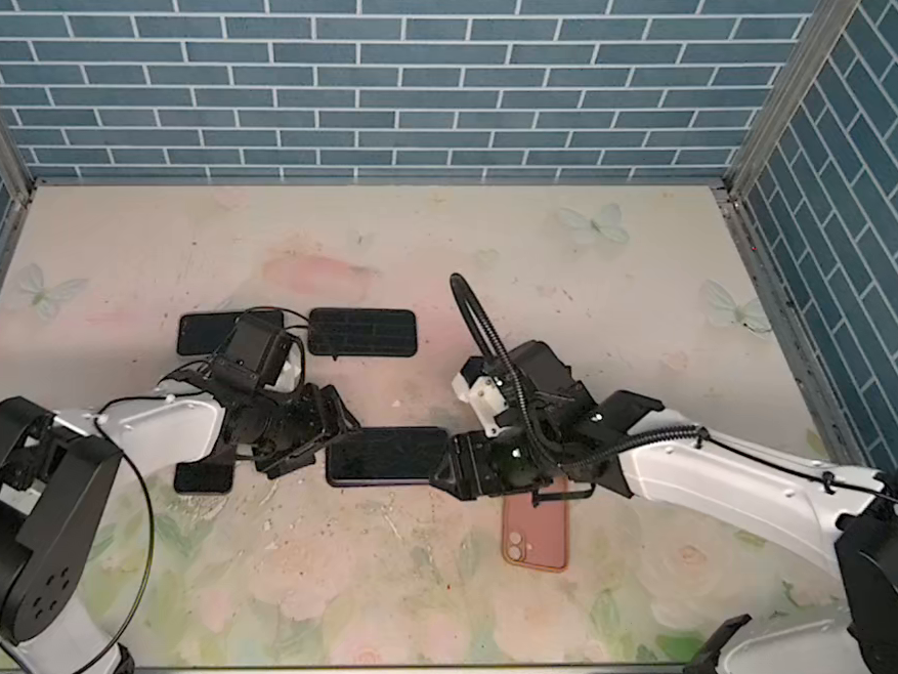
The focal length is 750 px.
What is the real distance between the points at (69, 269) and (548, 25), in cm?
77.9
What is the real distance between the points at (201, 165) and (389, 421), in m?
0.552
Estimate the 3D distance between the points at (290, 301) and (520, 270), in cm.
34.5
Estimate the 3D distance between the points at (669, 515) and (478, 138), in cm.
61.2
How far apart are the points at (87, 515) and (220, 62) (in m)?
0.759
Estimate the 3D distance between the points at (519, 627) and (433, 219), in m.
0.605
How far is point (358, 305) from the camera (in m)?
1.083
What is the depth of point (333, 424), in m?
0.832
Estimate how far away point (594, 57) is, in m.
1.091
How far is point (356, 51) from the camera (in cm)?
108.2
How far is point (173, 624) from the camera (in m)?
0.814
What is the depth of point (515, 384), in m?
0.694
